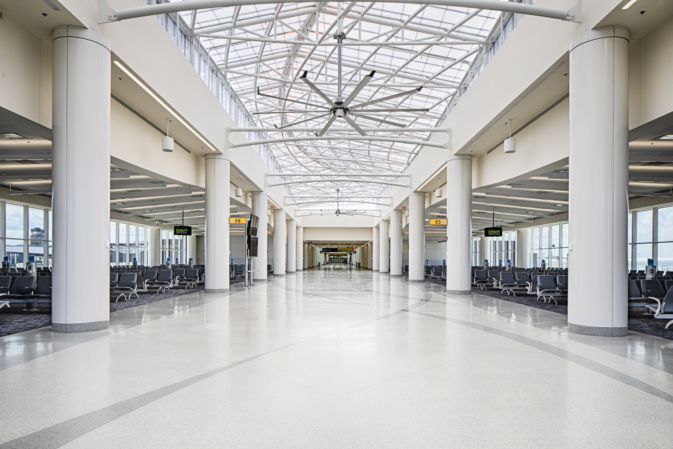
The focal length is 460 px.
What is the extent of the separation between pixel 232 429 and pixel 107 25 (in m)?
7.60

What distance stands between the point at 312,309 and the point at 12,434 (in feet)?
26.9

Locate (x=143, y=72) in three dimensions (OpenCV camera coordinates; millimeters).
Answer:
(-3975, -3116, 9523)

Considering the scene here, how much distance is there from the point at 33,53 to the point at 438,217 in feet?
111

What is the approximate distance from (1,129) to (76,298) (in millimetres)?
4908

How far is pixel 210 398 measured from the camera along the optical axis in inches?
156

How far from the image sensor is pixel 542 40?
907 centimetres

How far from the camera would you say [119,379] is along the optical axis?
4574 mm

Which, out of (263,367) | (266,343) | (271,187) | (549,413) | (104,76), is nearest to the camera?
(549,413)

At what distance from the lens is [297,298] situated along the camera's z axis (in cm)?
1431

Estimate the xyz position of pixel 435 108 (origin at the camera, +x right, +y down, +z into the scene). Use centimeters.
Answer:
(537, -624, 2498)

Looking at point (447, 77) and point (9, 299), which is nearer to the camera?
point (9, 299)

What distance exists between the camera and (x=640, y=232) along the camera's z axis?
76.4ft

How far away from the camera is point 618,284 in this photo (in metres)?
7.23

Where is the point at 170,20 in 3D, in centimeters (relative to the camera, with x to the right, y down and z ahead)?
(-443, -542, 1233)

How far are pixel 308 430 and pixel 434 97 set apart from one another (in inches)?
873

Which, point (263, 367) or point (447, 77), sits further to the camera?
point (447, 77)

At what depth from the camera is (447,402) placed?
3885 mm

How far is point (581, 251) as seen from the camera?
24.7 ft

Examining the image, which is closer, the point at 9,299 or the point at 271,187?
the point at 9,299

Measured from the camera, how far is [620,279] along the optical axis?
7238mm

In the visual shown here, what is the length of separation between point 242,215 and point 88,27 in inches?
1133

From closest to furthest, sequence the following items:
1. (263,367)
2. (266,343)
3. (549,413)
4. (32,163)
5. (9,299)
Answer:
(549,413), (263,367), (266,343), (9,299), (32,163)
